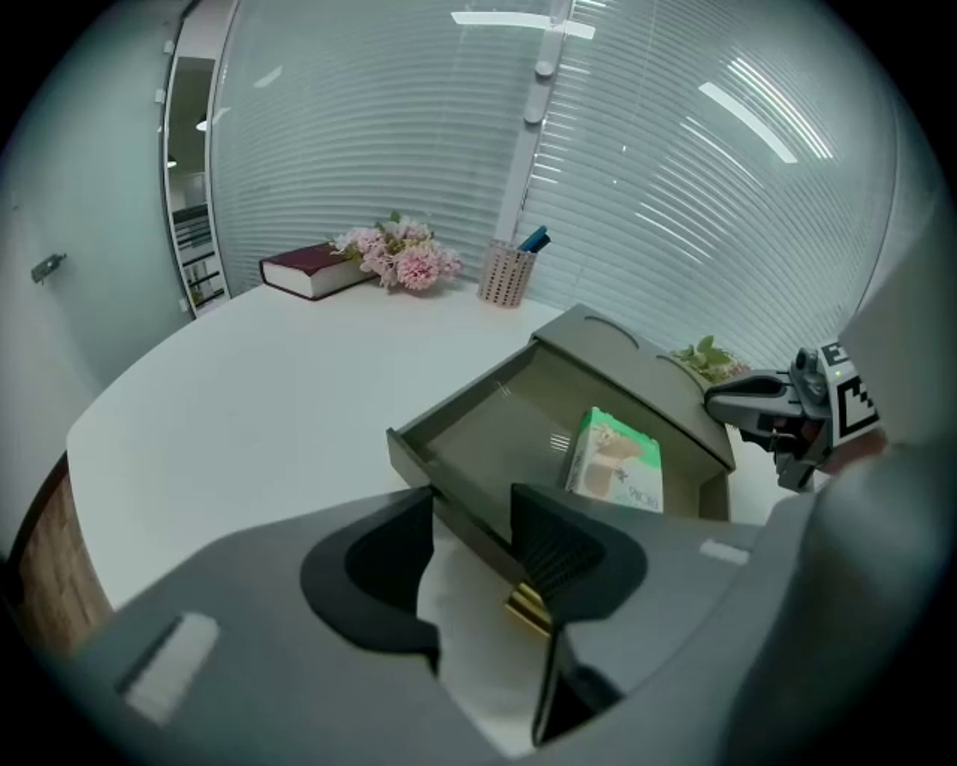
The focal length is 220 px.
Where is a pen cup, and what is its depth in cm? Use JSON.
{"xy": [509, 276], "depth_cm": 33.3}
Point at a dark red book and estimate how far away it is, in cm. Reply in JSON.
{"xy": [314, 270], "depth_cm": 25.4}
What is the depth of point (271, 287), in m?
0.289
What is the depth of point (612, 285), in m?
0.407
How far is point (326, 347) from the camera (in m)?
0.214
